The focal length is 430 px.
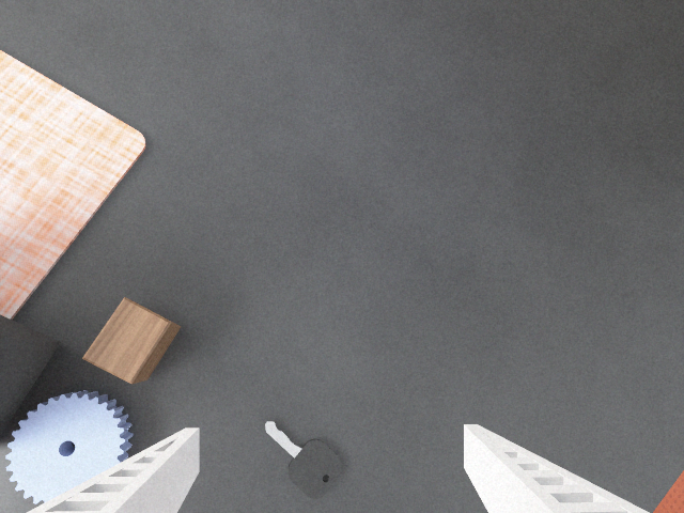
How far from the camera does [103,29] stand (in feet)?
0.894

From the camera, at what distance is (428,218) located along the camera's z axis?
0.967 ft

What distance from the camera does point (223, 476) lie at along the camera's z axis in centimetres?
23.3

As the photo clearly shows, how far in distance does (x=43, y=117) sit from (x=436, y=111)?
25.2 centimetres

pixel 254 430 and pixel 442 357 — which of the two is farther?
pixel 442 357

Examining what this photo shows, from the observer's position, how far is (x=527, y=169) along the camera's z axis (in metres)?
0.323

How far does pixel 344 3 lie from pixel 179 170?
17.7 cm

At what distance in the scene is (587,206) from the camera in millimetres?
327

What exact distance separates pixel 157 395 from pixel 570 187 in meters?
0.316

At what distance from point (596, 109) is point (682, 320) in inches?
6.94

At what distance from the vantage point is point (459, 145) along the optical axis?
313 millimetres

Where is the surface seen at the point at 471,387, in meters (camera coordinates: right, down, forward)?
(0.083, 0.084, 0.275)

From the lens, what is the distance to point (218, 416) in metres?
0.239

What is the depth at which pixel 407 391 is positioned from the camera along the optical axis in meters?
0.265

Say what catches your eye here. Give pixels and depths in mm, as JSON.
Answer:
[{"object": "gear", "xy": [52, 451], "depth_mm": 204}, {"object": "key", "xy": [309, 463], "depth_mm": 241}, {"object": "block", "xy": [131, 342], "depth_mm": 203}]

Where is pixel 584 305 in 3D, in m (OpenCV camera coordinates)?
(0.173, 0.035, 0.308)

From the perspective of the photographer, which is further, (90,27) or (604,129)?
(604,129)

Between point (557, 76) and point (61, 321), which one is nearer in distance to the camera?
point (61, 321)
